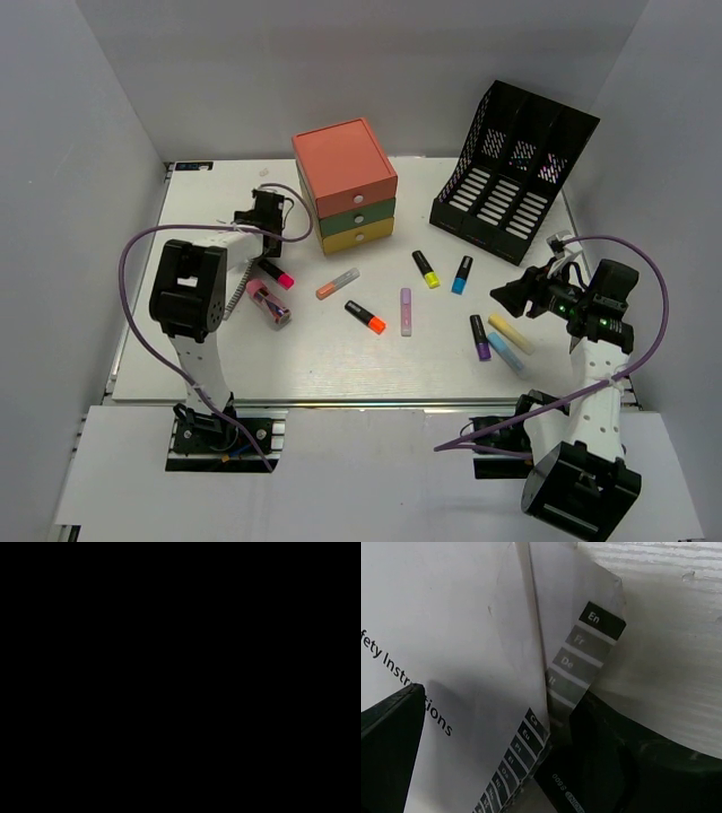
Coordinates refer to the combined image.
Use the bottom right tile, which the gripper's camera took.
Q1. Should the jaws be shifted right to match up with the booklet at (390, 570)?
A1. No.

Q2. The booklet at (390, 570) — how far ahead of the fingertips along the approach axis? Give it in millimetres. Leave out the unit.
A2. 62

